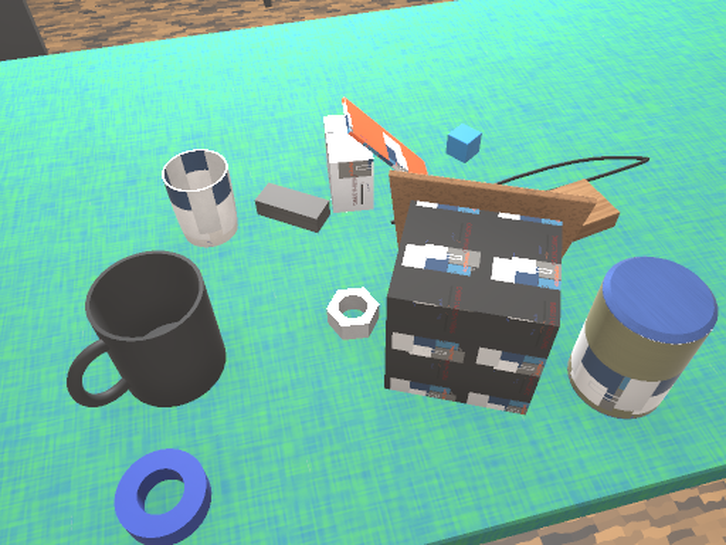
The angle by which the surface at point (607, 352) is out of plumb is 0 degrees.
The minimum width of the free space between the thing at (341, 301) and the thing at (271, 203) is 4 inches.
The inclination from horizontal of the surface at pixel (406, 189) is 67 degrees.
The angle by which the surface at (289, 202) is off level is 1 degree.
